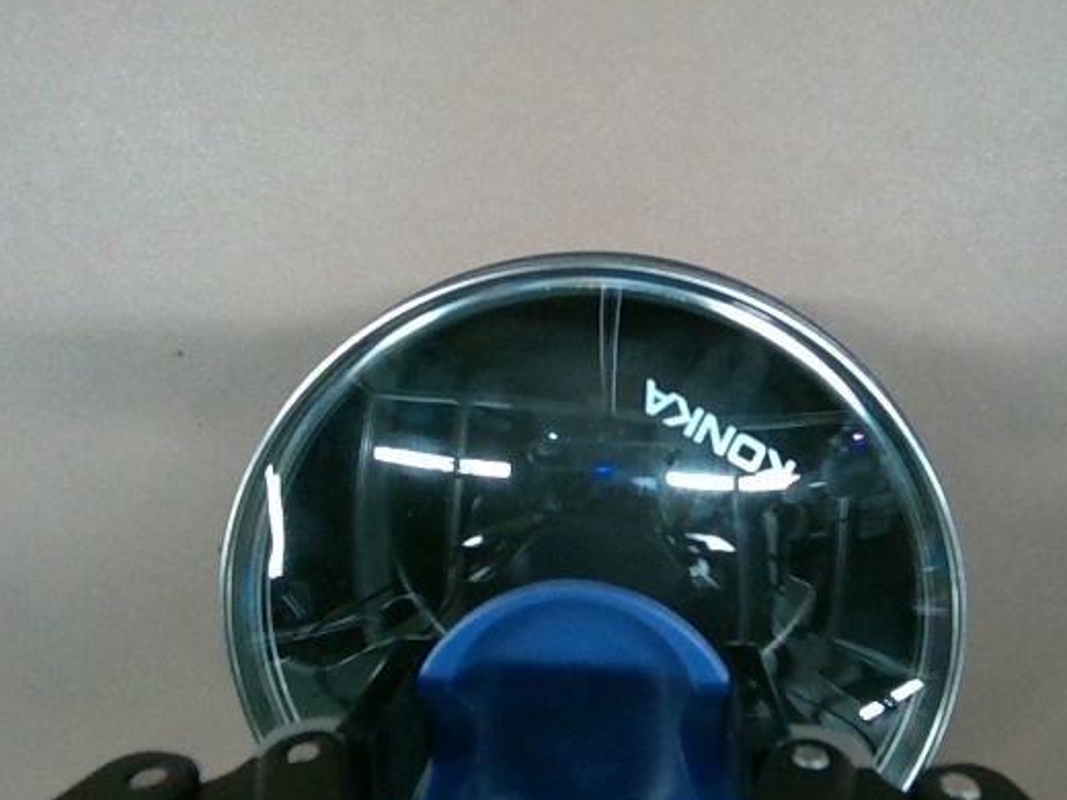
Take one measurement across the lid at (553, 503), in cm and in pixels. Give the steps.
Actual span ≈ 16.0 cm
Edges: (245, 479), (955, 536)
Span in the image = √((955 - 245)² + (536 - 479)²) = 712 px
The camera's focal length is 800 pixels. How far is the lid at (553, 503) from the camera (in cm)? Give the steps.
Depth = focal length × actual span / span in the image = 800 × 16.0 / 712 = 18.0 cm
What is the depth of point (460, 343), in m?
0.176
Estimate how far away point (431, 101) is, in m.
0.243
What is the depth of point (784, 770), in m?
0.111
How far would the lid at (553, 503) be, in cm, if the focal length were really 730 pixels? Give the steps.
Depth = focal length × actual span / span in the image = 730 × 16.0 / 712 = 16.4 cm
